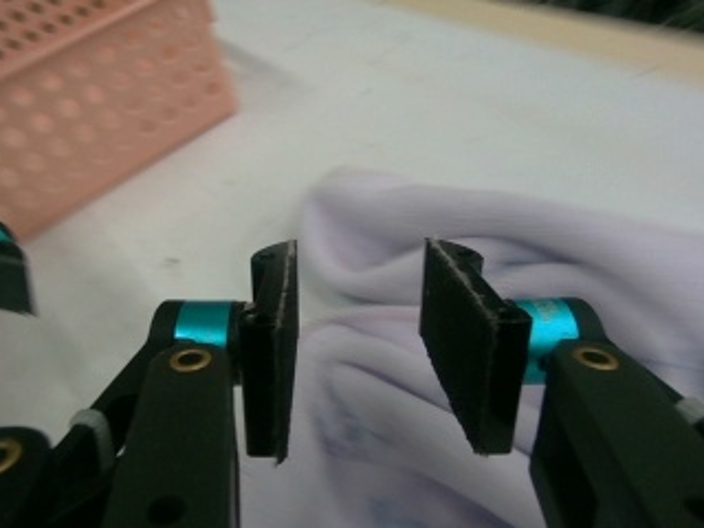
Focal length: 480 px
From where this photo was taken, how far away is point 7,353, in inches? Roughly is fine.
8
From the camera, how far is point 192,78, in inches? Roughly is fine.
11
what depth is point 588,133 at
Report lengths in inches. Roughly is fine.
9
